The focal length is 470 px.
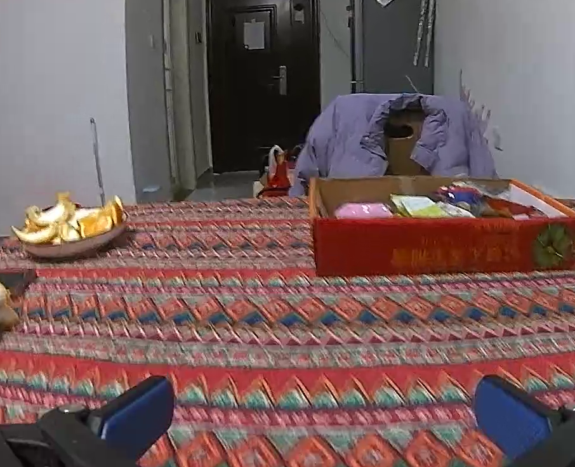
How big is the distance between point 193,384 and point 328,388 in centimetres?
10.3

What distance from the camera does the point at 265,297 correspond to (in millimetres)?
484

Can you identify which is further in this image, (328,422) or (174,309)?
(174,309)

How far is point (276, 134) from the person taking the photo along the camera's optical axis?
499.0 centimetres

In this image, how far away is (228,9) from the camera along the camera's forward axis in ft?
14.956

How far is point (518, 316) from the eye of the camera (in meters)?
0.415

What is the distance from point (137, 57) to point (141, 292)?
279.5 cm

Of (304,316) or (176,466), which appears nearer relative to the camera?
(176,466)

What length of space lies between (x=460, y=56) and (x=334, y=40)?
2.427 metres

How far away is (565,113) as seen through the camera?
1376 mm

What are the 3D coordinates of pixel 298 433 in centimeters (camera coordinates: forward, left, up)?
(28.6, -0.6, -12.8)

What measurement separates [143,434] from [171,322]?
1.096 feet

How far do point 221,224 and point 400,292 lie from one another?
0.353 metres

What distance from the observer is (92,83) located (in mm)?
2700

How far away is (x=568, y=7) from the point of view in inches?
48.84

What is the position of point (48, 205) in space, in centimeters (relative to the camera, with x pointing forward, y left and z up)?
(295.8, 163.9, 20.7)

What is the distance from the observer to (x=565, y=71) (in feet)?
4.370

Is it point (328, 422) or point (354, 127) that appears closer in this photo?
point (328, 422)

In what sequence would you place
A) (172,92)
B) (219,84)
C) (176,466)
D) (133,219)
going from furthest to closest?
(219,84)
(172,92)
(133,219)
(176,466)

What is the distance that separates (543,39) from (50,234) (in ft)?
5.547

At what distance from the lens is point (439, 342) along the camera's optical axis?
38.5cm

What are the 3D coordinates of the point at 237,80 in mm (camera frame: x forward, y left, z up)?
(4799, 544, 1603)

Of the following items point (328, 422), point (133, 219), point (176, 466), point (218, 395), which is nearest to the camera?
point (176, 466)
